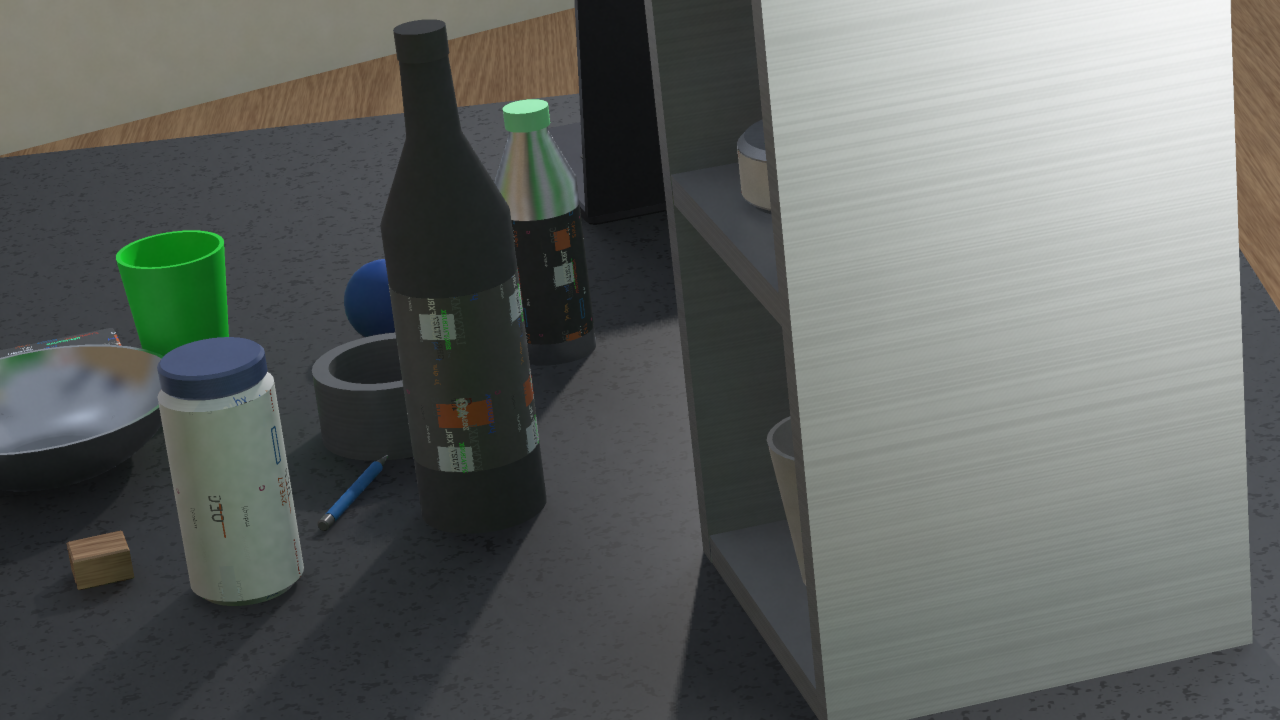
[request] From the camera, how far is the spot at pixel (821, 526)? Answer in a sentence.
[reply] The photo places the spot at pixel (821, 526) at a depth of 154 centimetres.
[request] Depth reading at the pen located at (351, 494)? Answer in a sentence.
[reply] The camera is separated from the pen located at (351, 494) by 191 centimetres.
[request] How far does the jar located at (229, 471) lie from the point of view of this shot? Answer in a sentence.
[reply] Looking through the camera, the jar located at (229, 471) is about 176 centimetres away.
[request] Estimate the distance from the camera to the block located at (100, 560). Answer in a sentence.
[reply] Relative to the camera, the block located at (100, 560) sits at a depth of 183 centimetres.
